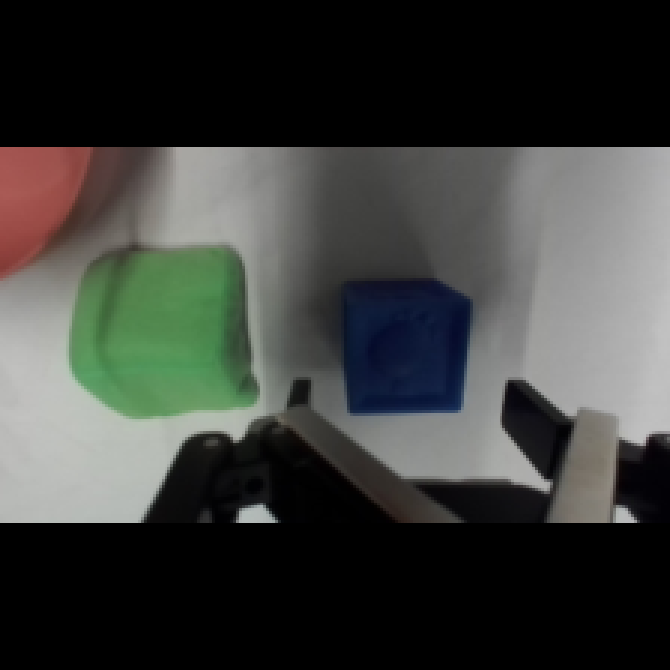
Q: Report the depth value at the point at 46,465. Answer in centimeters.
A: ~23.5 cm.
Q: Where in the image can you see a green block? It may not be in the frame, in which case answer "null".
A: 163,330
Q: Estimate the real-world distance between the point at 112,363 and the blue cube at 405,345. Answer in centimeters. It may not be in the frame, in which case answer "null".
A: ~13.6 cm.
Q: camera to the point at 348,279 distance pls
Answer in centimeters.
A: ~20.4 cm.
